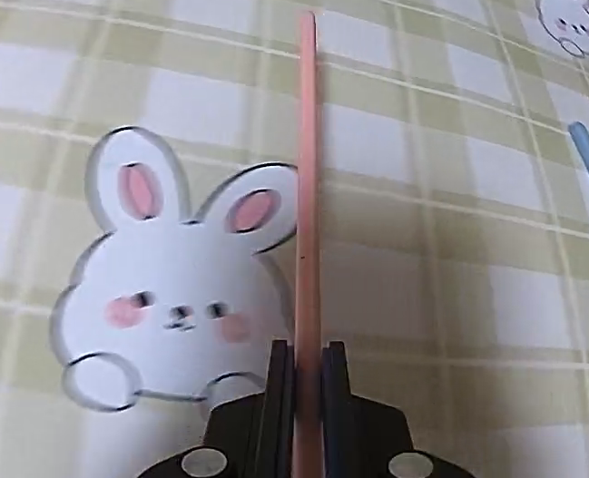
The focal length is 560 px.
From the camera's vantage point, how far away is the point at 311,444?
0.384 ft

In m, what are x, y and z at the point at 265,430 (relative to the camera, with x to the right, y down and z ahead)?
(-0.005, 0.032, 0.089)

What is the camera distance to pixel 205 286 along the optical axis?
163mm

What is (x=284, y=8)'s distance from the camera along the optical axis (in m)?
0.235

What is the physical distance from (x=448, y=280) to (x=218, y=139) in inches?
3.70

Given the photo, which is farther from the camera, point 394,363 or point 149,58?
point 149,58

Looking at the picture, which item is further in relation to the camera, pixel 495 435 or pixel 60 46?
pixel 60 46

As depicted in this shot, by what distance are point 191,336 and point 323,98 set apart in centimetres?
10.9

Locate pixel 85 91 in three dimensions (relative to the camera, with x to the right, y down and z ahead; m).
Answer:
(-0.074, -0.052, 0.183)

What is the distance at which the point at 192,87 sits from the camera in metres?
0.198

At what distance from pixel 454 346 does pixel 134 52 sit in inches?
6.18

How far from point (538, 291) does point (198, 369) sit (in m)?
0.131

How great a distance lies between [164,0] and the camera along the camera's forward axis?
0.216m

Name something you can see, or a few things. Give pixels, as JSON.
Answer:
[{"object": "pink chopstick", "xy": [306, 199]}]

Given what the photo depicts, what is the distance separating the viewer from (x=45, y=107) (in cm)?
17.5

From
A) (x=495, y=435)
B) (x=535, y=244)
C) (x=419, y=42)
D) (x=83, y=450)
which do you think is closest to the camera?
(x=83, y=450)

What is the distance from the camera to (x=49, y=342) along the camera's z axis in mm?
141

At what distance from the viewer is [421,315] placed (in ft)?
0.589
